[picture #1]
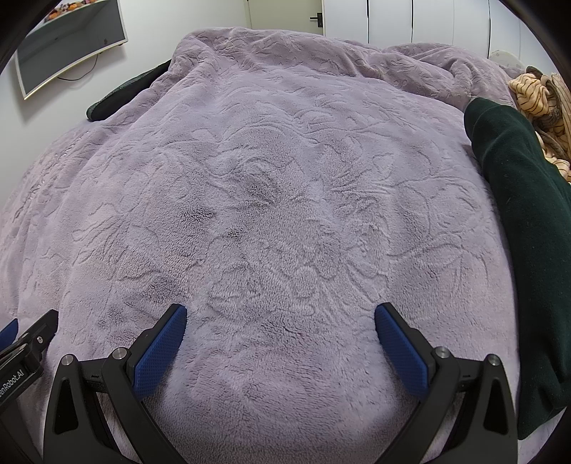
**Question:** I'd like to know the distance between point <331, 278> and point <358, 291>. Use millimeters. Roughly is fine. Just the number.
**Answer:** 15

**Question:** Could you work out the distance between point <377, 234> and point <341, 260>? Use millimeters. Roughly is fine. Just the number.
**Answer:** 23

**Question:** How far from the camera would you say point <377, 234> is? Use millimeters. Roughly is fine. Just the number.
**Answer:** 102

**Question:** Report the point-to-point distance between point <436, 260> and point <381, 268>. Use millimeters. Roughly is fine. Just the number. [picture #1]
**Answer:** 33

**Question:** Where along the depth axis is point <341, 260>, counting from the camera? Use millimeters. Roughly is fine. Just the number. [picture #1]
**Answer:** 102

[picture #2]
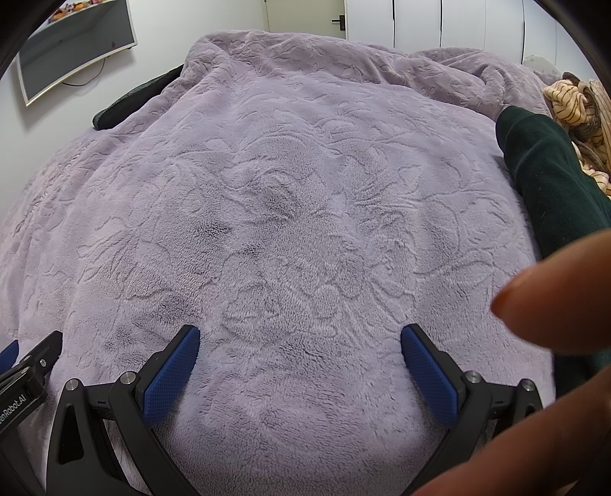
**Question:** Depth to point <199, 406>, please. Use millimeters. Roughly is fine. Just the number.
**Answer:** 78

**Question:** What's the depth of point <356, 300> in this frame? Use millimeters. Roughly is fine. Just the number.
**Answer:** 101

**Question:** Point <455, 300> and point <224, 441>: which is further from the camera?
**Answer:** point <455, 300>

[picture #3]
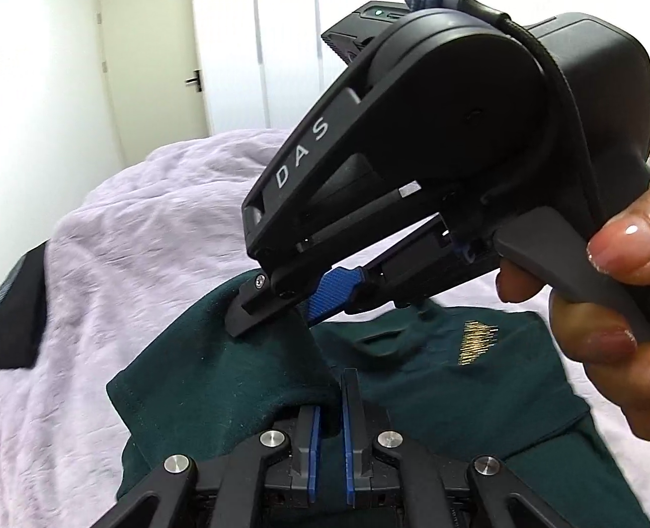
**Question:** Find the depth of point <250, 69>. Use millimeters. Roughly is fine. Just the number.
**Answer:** 1668

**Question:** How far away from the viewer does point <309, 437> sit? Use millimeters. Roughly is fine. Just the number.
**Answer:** 76

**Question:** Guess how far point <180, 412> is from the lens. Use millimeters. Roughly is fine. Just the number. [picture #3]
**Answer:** 115

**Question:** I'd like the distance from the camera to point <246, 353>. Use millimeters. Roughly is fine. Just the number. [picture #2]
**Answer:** 95

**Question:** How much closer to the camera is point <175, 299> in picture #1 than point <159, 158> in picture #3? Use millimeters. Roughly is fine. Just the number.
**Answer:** 690

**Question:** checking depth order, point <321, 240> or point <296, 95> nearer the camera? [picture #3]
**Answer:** point <321, 240>

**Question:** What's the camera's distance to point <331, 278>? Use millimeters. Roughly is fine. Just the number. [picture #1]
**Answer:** 99

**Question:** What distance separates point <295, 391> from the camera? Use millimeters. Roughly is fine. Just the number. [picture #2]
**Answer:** 84

